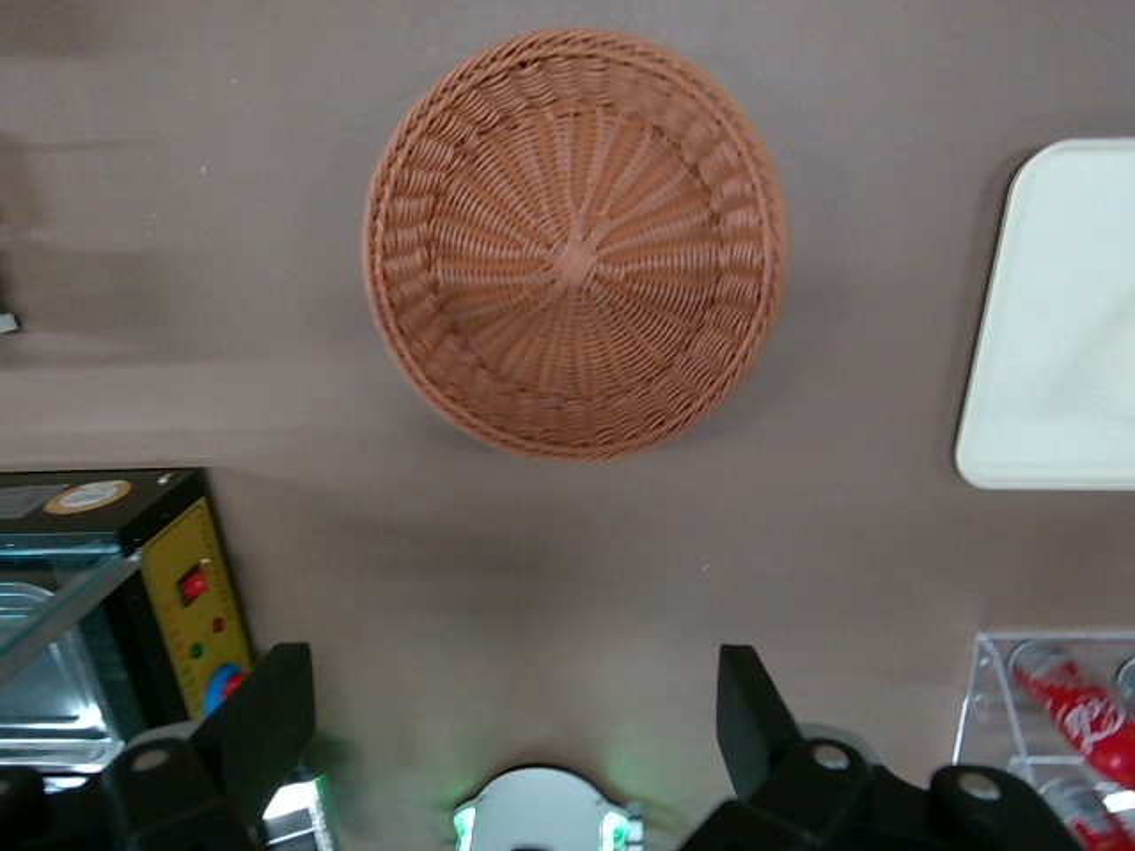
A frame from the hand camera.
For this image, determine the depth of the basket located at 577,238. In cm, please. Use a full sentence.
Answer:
In camera coordinates, the basket located at 577,238 has a depth of 51.6 cm.
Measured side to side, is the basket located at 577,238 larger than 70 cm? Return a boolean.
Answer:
False
